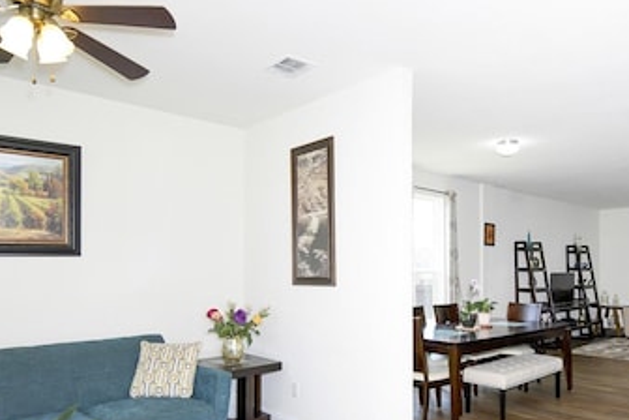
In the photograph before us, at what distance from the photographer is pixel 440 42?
2.93m

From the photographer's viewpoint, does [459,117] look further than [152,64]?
Yes

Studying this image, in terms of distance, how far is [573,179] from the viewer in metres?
6.87

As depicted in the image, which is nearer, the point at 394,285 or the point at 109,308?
the point at 394,285

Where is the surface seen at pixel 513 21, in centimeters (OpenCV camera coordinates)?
(103, -95, 267)

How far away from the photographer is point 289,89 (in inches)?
145

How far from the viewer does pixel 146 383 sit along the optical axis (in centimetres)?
343

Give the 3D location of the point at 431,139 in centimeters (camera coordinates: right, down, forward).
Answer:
(116, -66, 503)

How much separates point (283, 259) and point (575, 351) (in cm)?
571

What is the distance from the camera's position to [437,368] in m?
4.31

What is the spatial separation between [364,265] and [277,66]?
4.47 ft

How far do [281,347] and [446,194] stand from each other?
359cm

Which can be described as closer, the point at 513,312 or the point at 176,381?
the point at 176,381

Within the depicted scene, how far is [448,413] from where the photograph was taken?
14.4ft

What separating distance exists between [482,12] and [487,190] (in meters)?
5.19

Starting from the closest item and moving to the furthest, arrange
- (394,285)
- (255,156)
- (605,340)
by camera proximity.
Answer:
(394,285) → (255,156) → (605,340)

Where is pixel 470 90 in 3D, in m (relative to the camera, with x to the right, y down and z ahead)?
(1.13, -0.83, 3.69)

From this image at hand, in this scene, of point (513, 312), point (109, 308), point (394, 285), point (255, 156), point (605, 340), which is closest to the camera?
point (394, 285)

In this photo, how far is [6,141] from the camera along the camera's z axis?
354 cm

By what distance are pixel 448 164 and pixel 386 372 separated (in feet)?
11.6

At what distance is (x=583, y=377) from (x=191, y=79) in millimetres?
5270

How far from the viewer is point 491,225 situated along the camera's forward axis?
7387mm

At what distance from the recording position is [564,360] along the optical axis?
5.27 m
